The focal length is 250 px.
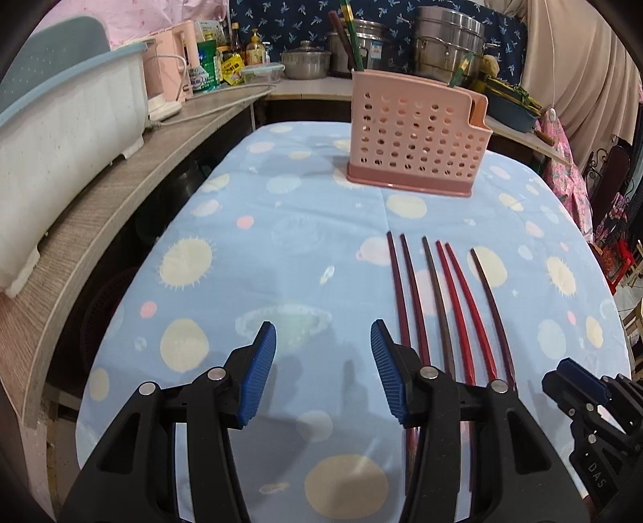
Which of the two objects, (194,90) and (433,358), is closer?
(433,358)

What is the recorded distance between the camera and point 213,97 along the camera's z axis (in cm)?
47.4

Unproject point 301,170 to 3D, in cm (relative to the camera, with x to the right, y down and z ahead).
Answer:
(-2.9, -12.6, 33.0)

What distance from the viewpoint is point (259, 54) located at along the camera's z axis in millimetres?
735

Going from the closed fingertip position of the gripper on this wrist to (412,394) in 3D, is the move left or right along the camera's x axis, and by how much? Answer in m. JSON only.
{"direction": "right", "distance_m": 0.030}

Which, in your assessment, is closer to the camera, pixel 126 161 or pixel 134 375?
pixel 134 375

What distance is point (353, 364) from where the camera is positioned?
0.17m

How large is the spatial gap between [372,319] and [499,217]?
244mm

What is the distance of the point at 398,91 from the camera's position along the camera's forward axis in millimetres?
211

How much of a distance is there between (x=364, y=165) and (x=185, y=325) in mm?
268

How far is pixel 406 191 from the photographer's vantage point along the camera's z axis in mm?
298

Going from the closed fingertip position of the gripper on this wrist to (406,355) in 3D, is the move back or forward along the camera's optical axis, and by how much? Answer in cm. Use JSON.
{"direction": "back", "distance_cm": 4.2}

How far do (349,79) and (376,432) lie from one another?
98.6cm

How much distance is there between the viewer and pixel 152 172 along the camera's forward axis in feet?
0.75

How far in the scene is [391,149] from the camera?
269mm

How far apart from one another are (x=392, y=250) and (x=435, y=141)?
148 mm

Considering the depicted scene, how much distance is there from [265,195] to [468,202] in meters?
0.27

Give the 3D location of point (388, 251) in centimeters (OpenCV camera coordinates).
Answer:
(6.4, -0.9, 23.3)

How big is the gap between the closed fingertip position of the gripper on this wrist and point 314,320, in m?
0.06

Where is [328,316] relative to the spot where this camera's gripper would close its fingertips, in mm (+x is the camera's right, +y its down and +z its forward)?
(5, 9, 60)

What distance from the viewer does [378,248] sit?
235 mm

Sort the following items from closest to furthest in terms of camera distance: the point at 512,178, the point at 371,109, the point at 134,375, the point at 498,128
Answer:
the point at 134,375 → the point at 371,109 → the point at 512,178 → the point at 498,128

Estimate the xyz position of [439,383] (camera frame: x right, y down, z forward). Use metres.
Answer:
(0.039, 0.041, 0.069)

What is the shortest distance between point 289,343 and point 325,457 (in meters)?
0.09

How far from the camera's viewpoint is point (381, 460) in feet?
0.39

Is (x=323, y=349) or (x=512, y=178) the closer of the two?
(x=323, y=349)

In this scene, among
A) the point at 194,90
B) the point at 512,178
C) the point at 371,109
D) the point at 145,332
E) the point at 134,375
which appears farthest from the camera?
the point at 194,90
